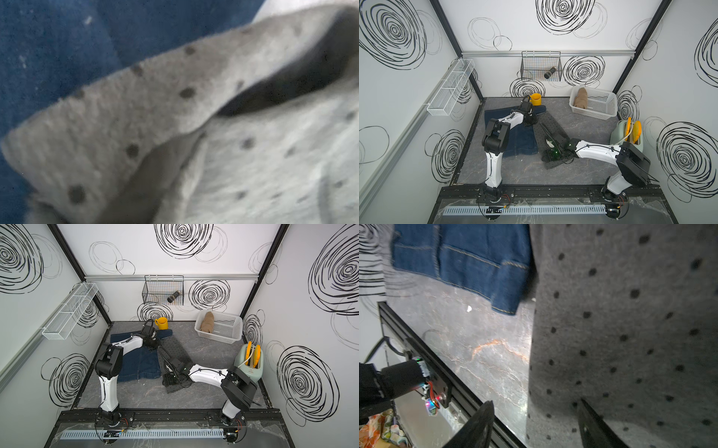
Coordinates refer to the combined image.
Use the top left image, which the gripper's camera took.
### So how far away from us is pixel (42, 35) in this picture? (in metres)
About 0.083 metres from the camera.

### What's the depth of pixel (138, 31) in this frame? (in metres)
It's 0.103 metres away.

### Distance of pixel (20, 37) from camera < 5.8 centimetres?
no

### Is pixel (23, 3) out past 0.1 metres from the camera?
no

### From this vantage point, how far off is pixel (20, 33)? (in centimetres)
Looks like 7.9 centimetres.

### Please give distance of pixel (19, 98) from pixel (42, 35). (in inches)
The distance is about 0.8 inches.

